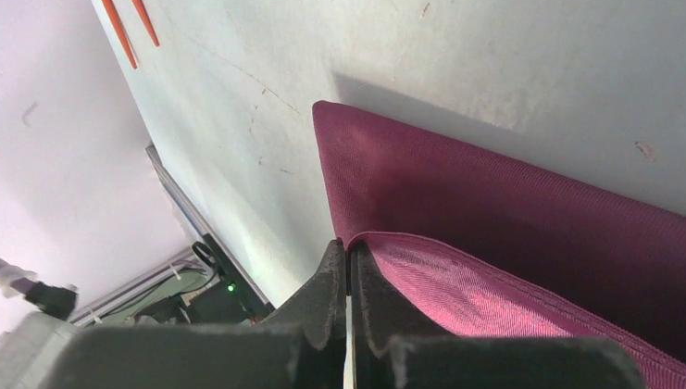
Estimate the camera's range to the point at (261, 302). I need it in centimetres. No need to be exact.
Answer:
roughly 49 cm
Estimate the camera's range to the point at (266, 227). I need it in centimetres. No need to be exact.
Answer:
roughly 32 cm
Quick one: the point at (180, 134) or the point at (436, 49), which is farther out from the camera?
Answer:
the point at (180, 134)
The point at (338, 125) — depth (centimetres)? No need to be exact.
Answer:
roughly 14 cm
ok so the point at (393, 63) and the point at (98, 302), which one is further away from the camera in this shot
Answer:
the point at (98, 302)
